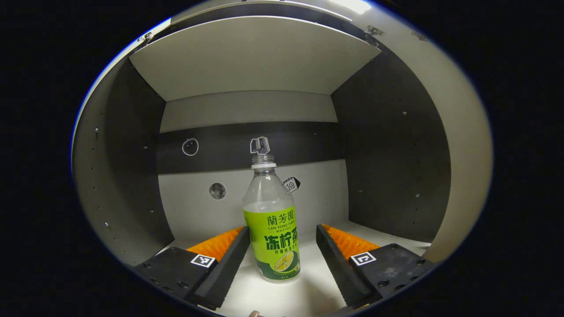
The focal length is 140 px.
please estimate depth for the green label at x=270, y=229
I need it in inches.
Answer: 5.1 in or so.
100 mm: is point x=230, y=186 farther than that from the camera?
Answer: yes
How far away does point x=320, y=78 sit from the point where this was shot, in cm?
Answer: Around 29.4 cm.
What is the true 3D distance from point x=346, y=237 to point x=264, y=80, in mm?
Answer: About 373 mm, straight-line.
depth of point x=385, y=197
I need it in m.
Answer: 0.224 m, roughly.
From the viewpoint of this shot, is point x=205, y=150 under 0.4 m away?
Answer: yes
